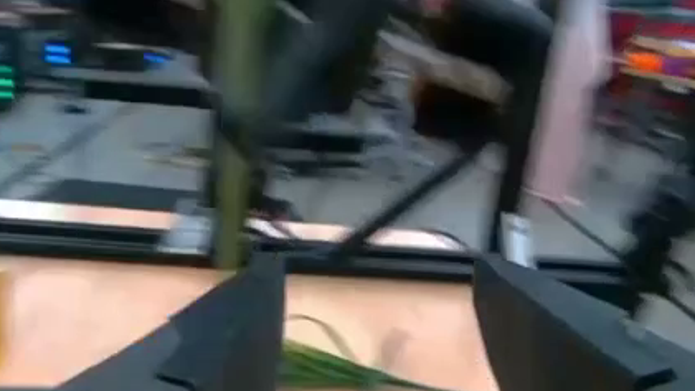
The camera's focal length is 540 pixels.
ok so the spot at (113, 157) and the spot at (322, 306), which one is further away from the camera in this shot
=> The spot at (113, 157), it's more distant.
How far from the camera would you say the spot at (177, 213) is?
=> Looks like 30.6in.
The spot at (322, 306) and the spot at (264, 114): distance?
=> They're about 20.0in apart.
